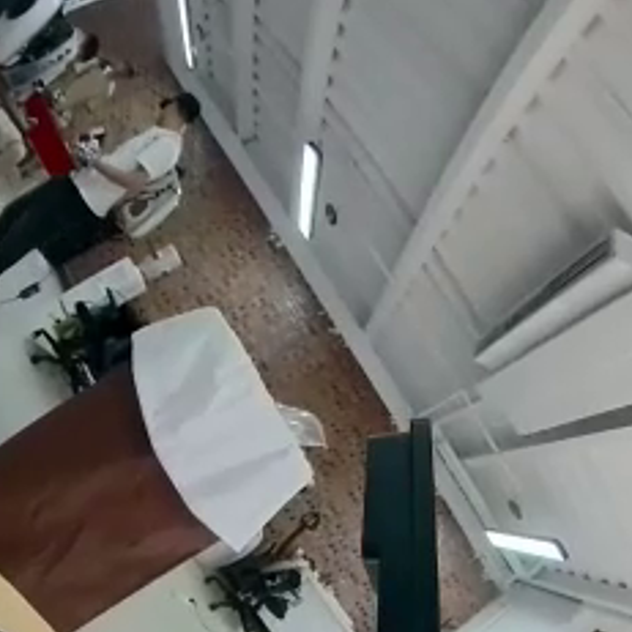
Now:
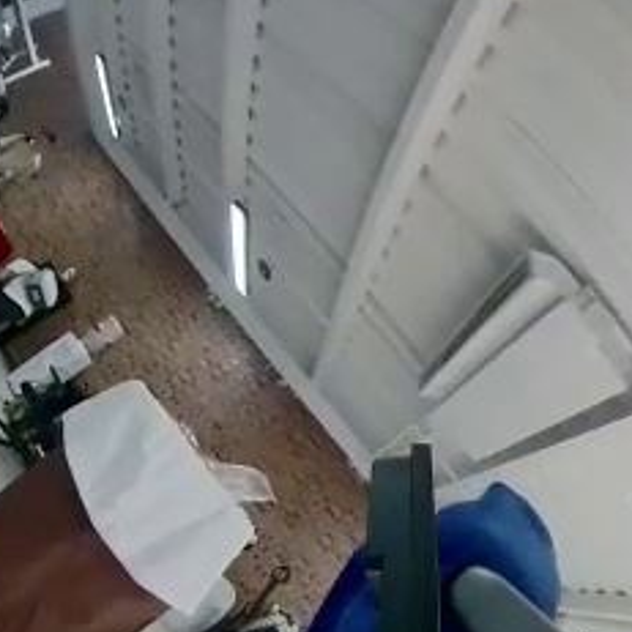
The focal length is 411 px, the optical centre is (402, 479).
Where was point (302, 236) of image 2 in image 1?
[374, 185]
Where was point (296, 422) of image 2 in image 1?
[344, 372]
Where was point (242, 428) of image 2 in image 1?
[288, 371]
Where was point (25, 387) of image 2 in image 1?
[79, 307]
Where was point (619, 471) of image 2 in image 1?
out of view
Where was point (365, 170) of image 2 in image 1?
[449, 125]
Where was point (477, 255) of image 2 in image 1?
[556, 227]
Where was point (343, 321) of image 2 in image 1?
[405, 276]
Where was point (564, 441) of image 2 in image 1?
[615, 430]
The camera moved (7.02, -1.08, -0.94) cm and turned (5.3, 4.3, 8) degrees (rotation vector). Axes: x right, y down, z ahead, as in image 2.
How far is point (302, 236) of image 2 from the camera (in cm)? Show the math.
Match in image 1: (374, 185)
Lens distortion: too large to triangulate
Depth ≈ 325.1 cm
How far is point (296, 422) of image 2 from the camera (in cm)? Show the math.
Match in image 1: (344, 372)
Lens distortion: small
With the camera's turn undone = (344, 372) rotated by (-5.3, -4.3, -8) degrees = (302, 422)
Shift in x = 302 - 296 = 6 px, too small to triangulate
Depth ≈ 441.1 cm
